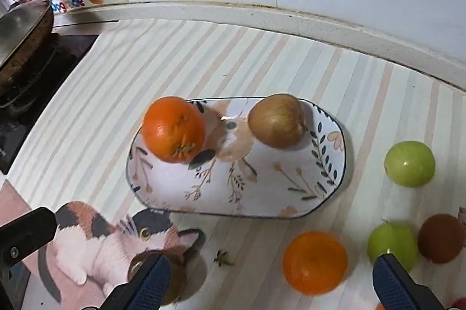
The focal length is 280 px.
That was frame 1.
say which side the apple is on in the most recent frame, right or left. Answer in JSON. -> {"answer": "right"}
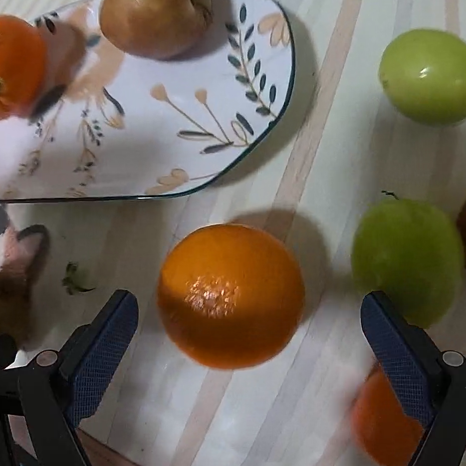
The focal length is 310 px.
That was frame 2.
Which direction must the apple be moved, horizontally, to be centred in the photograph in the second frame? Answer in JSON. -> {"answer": "right"}
